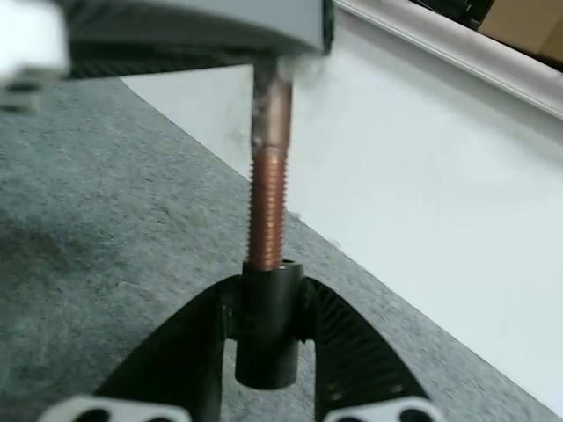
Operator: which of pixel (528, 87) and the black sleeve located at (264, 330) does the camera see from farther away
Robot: pixel (528, 87)
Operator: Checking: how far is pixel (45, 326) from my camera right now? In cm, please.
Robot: 21.3
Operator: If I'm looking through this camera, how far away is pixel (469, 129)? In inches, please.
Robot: 15.5
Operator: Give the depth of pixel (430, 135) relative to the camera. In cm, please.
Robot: 41.2
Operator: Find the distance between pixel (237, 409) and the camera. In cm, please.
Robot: 22.6
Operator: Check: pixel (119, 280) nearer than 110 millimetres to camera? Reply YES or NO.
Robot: NO
